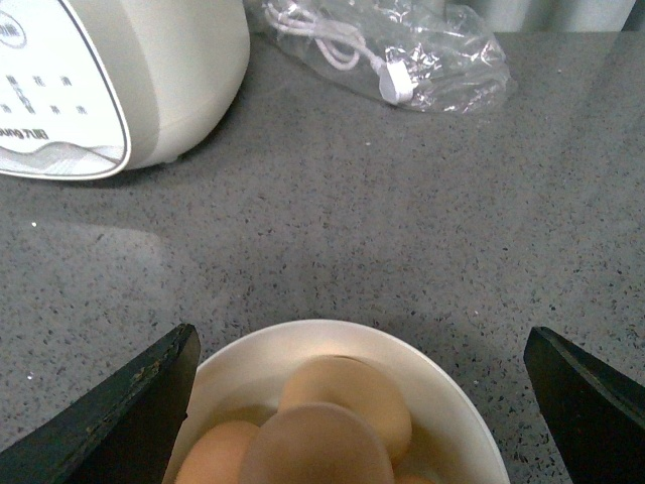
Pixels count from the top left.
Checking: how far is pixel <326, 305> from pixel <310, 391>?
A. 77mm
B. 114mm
A.
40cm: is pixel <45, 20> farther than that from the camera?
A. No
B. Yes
A.
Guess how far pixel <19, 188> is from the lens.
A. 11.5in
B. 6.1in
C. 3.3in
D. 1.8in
A.
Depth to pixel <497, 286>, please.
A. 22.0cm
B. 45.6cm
A.
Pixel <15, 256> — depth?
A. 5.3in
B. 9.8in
B.
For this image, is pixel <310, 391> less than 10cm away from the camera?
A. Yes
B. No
B.
